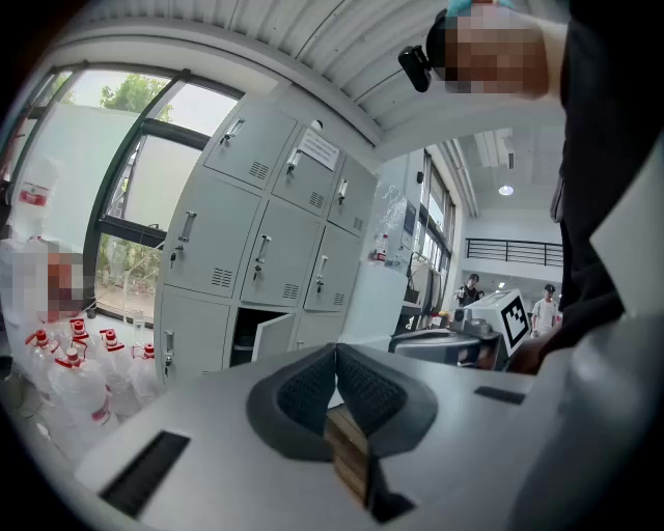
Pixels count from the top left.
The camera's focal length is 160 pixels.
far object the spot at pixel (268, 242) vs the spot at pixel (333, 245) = spot at pixel (333, 245)
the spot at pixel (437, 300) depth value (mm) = 2257
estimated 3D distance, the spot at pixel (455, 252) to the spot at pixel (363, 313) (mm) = 5071
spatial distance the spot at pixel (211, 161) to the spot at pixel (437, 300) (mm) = 2981
